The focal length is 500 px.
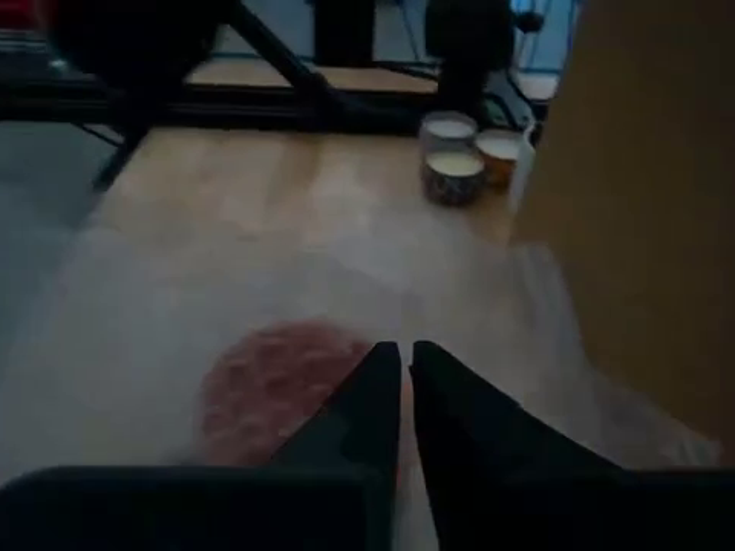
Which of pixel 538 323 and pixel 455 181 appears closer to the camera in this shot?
pixel 538 323

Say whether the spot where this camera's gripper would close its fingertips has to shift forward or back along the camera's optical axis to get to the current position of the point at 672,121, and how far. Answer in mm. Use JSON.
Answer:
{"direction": "forward", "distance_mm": 119}

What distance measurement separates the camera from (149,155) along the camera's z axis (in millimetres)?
529

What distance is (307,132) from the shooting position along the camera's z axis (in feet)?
1.907

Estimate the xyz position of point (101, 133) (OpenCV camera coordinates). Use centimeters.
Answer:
(-30.3, -16.1, 55.2)

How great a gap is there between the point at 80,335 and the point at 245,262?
137mm

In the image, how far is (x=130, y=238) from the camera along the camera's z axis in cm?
43.4

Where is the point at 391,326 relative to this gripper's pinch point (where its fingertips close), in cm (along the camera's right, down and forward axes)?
(1.0, 2.0, 27.3)

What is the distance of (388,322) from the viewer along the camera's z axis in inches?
15.13

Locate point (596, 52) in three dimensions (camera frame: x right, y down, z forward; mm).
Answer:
(130, -127, 285)

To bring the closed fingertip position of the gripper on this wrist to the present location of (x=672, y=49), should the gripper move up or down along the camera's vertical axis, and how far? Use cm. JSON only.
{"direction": "up", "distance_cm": 12.1}

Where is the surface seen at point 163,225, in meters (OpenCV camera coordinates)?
(-0.188, -0.046, 0.448)

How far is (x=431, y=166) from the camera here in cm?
47.8

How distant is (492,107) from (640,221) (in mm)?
346

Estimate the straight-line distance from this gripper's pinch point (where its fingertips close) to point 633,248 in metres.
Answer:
0.209

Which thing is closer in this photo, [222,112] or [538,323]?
[538,323]

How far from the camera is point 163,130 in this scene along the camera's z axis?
22.30 inches

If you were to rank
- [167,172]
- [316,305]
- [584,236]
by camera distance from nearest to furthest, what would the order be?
[584,236] < [316,305] < [167,172]

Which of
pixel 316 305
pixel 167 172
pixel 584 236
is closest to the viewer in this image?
pixel 584 236

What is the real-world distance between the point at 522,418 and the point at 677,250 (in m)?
0.208

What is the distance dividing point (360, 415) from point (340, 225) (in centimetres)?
40.1

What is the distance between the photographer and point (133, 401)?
0.322 meters

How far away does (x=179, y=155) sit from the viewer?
532 mm

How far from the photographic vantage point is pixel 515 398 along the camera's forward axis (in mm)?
343

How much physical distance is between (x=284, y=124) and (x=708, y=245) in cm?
46.4

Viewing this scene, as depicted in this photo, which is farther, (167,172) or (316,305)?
(167,172)

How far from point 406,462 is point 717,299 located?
189mm
